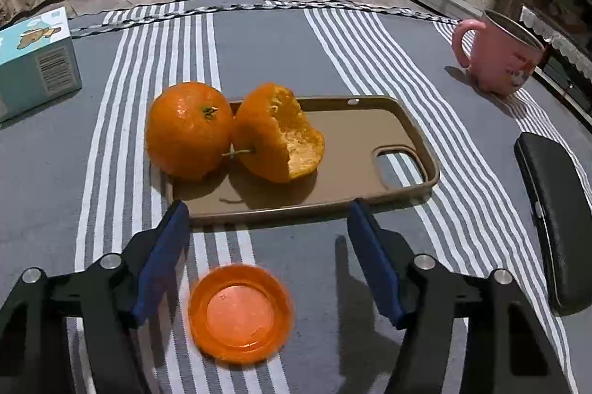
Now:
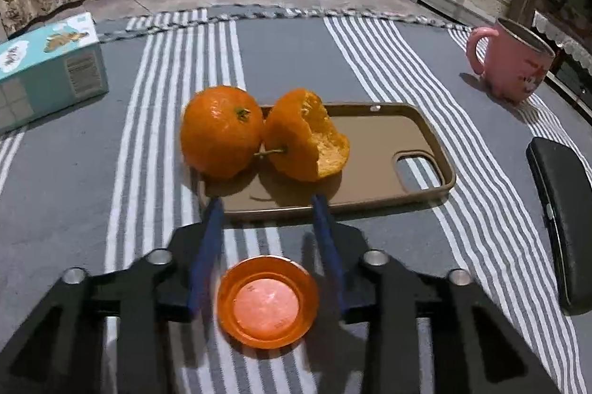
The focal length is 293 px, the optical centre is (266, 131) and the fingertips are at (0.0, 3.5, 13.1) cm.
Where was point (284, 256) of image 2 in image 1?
[256, 262]
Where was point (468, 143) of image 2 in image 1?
[453, 138]
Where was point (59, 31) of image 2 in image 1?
[33, 27]
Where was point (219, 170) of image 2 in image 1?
[187, 172]
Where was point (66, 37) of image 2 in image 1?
[39, 32]
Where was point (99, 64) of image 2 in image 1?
[71, 60]
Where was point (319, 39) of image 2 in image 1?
[300, 32]
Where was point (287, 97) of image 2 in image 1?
[256, 93]
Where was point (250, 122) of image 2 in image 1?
[218, 120]
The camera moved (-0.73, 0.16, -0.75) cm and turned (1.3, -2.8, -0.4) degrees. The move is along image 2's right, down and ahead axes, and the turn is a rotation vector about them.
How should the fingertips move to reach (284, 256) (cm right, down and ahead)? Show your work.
Match in image 1: (256, 262)
Lens distortion: too large to triangulate
Depth by eye ≈ 12.6 cm
Right of the camera ≈ 0.8 cm
Down from the camera ≈ 5.8 cm
Offset = (right, down, depth) - fingertips = (0.8, 5.8, 12.6) - (0.0, 3.5, 13.1) = (0.8, 2.3, -0.5) cm
Between the fingers? no
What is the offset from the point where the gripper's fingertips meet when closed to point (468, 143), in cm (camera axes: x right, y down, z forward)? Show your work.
Match in image 1: (453, 138)
Lens distortion: too large to triangulate
Depth by eye ≈ 18.3 cm
Right of the camera ≈ 15.3 cm
Down from the camera ≈ 0.9 cm
Offset = (right, down, depth) - fingertips = (15.3, 0.9, 18.3) - (0.0, 3.5, 13.1) = (15.3, -2.6, 5.2) cm
Between the fingers? no
